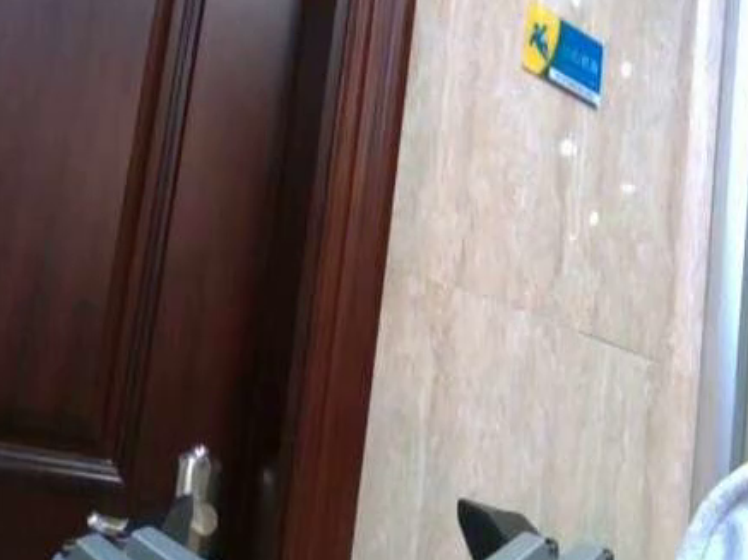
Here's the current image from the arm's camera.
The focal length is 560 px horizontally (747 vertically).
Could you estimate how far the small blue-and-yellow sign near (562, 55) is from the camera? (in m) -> roughly 0.648 m
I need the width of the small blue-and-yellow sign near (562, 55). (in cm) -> roughly 6.5 cm
